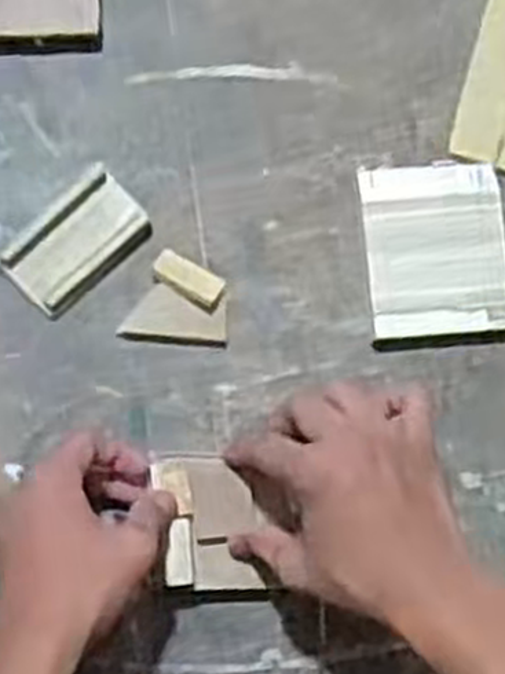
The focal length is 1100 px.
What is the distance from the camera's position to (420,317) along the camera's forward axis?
0.668 meters

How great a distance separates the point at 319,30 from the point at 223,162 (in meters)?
0.103

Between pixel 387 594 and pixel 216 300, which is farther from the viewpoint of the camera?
pixel 216 300

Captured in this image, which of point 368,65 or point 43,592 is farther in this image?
point 368,65

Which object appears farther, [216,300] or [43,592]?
[216,300]

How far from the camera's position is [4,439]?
2.083 feet

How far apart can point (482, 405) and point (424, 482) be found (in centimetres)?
14.3

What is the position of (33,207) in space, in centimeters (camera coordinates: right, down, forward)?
(-12.9, -7.6, 65.1)

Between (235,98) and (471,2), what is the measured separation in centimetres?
16.1

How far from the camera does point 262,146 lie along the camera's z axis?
68.5 centimetres

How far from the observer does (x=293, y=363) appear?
0.658 meters

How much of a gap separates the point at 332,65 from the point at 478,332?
0.187m

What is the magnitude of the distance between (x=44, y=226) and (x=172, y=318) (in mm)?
93

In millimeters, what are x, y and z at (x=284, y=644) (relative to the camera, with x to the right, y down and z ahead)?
(19, 182, 637)

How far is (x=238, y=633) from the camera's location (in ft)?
2.082

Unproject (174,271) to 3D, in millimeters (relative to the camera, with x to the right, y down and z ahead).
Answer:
(-46, -38, 649)

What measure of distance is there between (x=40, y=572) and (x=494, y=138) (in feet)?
1.264

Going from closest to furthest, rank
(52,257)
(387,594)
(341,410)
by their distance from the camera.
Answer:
(387,594) → (341,410) → (52,257)

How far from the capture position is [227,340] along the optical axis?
65.5 centimetres

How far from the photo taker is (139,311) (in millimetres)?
651

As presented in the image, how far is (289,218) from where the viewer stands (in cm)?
67.8

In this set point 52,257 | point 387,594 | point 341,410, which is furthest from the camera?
point 52,257

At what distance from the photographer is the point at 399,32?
710mm
